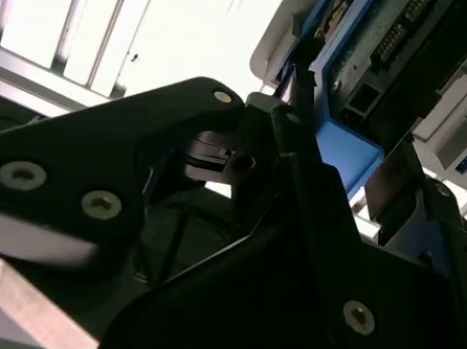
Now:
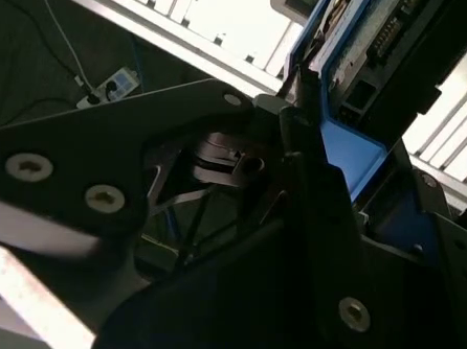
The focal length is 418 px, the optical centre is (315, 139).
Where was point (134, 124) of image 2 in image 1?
on the gripper
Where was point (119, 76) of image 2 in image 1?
hidden
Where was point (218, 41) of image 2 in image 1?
hidden
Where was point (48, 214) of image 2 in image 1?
on the gripper
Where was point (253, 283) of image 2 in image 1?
on the gripper
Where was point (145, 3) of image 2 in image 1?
[47, 67]
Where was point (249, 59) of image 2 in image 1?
hidden
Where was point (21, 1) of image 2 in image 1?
out of view
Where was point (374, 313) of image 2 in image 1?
on the gripper
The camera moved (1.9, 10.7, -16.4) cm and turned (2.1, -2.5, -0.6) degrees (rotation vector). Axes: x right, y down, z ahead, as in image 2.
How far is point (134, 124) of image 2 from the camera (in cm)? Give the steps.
Match in image 1: it moves with the camera, so can't triangulate
Depth ≈ 8.4 cm
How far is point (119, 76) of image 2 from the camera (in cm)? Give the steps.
Match in image 1: hidden, so can't triangulate
Depth ≈ 133.9 cm
